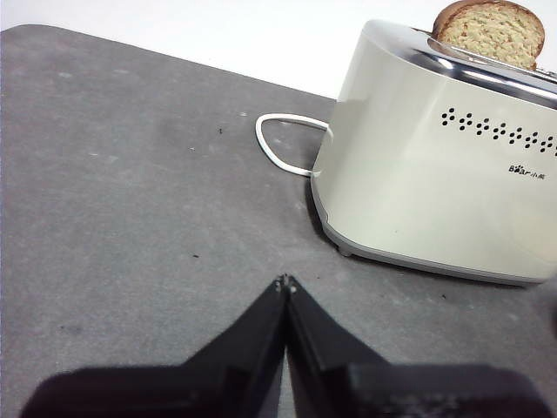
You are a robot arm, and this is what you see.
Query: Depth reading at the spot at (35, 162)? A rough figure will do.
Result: 35 centimetres
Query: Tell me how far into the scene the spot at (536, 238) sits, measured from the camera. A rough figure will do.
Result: 34 centimetres
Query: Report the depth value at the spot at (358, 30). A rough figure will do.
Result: 72 centimetres
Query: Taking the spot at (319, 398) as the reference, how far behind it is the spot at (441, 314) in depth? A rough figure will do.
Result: 25 centimetres
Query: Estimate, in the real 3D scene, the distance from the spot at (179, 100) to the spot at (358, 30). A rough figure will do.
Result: 37 centimetres
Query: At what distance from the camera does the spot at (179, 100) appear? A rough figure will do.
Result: 55 centimetres
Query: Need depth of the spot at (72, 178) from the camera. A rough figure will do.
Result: 35 centimetres
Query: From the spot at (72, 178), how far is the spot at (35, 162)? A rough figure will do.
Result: 4 centimetres
